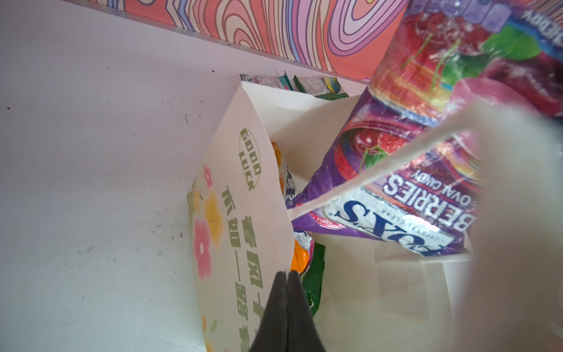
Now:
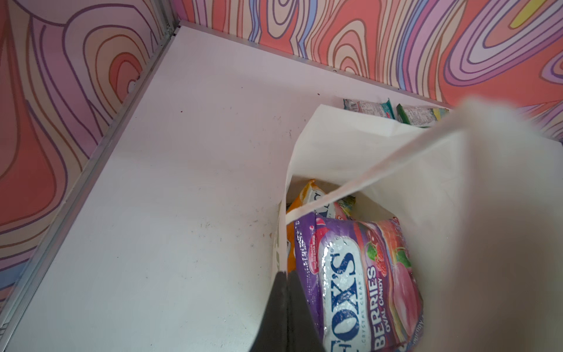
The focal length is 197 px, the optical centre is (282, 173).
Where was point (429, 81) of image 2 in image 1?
[318, 53]
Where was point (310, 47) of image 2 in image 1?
[194, 17]
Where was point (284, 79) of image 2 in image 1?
[168, 56]
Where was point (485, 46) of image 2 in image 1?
[353, 18]
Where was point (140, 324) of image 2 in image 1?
out of view
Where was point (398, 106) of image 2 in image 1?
[295, 77]
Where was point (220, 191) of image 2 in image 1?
[102, 203]
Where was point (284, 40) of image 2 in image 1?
[158, 7]
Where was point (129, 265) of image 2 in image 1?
out of view
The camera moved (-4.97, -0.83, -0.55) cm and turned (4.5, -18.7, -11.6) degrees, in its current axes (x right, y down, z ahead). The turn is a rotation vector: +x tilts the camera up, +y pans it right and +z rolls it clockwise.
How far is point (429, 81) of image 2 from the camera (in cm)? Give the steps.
Match in image 1: (318, 53)
Lens distortion: small, but non-square pixels can throw off triangulation
Depth ≈ 54.0 cm
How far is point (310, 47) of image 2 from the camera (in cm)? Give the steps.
Match in image 1: (194, 17)
Lens distortion: small, but non-square pixels can throw off triangulation
Depth ≈ 51.2 cm
